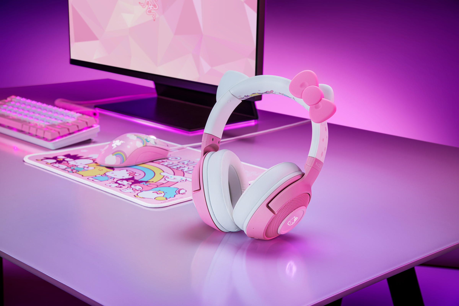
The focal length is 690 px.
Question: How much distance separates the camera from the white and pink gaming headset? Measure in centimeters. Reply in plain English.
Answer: 79.6 cm or so.

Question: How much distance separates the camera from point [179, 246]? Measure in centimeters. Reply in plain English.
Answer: 81.1 cm or so.

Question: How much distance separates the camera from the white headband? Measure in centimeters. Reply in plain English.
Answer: 84.5 cm or so.

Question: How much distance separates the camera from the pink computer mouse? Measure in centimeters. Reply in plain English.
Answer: 105.1 cm or so.

